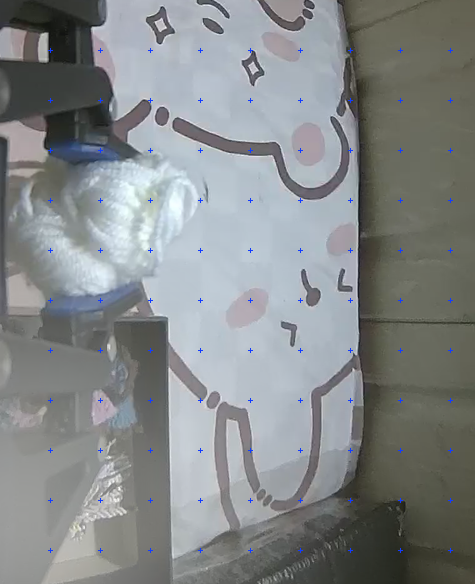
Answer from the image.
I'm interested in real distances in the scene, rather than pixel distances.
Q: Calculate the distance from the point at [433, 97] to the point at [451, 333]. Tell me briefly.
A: About 0.240 metres, straight-line.
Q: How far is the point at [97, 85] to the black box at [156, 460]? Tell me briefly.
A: Estimated: 0.242 metres.
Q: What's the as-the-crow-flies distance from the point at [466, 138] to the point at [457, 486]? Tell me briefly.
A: ~0.345 metres
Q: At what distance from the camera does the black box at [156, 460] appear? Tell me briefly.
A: Maybe 0.276 metres.
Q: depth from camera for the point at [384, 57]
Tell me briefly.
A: Roughly 0.457 metres from the viewpoint.
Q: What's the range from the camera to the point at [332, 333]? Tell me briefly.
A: Maybe 0.451 metres.
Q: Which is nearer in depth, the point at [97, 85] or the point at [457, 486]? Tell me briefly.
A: The point at [97, 85], it seems.
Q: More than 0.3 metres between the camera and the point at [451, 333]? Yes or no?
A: yes
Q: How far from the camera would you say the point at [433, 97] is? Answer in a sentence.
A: It's about 0.415 metres away.
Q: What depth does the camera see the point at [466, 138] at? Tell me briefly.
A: About 0.392 metres.
